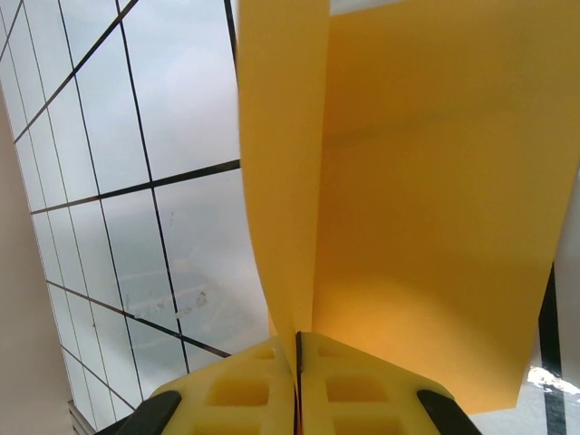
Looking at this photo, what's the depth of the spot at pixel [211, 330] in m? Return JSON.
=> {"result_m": 0.20}
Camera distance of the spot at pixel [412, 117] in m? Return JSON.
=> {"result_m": 0.10}
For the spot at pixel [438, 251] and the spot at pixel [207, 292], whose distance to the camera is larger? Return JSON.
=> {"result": "spot at pixel [207, 292]"}
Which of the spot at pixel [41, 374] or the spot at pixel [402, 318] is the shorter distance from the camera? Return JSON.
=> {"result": "spot at pixel [402, 318]"}
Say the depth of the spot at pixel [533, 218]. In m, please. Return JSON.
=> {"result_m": 0.08}
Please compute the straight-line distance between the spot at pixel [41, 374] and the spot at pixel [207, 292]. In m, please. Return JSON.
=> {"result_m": 0.52}
